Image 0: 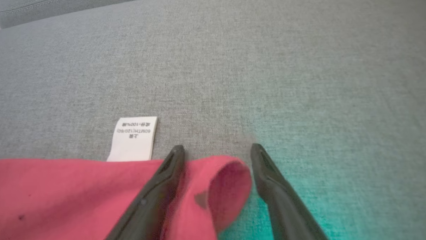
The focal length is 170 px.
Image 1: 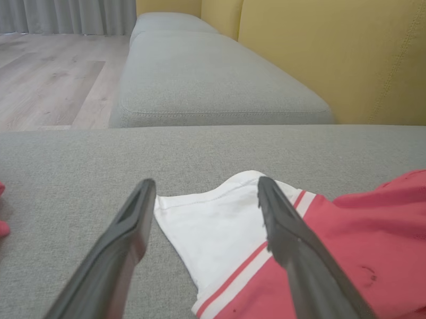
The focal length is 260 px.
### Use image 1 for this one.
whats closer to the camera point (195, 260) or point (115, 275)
point (115, 275)

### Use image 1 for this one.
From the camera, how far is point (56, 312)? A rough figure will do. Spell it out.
fifty-five millimetres

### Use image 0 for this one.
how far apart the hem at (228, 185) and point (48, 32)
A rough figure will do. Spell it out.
two hundred fifty-three millimetres

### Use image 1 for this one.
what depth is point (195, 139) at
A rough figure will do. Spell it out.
three hundred eighty millimetres

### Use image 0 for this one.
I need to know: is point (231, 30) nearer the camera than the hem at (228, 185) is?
no

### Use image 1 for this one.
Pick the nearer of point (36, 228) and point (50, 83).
point (36, 228)

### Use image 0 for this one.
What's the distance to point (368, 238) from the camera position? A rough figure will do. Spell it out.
seventy-five millimetres

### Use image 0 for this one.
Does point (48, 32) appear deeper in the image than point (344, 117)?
yes

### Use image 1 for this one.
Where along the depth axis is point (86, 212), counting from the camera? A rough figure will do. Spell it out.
two hundred thirty-eight millimetres

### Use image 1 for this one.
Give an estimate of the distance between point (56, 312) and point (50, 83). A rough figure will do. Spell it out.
one thousand nine hundred thirty-three millimetres

